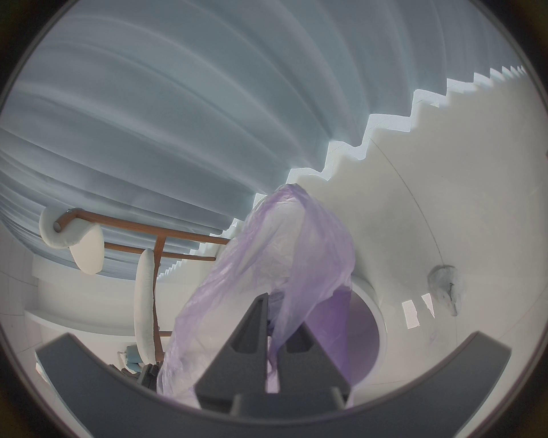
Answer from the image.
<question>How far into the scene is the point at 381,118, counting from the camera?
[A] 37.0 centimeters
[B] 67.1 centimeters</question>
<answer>[A]</answer>
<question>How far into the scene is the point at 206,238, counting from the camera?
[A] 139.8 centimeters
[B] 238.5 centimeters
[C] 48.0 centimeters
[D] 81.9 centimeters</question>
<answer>[C]</answer>
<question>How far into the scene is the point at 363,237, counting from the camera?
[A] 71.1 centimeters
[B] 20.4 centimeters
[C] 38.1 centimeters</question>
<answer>[C]</answer>
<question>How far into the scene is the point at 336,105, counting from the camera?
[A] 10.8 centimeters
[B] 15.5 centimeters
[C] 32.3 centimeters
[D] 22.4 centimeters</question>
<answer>[C]</answer>
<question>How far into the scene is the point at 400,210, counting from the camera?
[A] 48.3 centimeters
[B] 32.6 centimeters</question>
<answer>[B]</answer>
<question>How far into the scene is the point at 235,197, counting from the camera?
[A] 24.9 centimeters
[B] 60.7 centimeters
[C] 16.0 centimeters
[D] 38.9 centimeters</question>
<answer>[B]</answer>
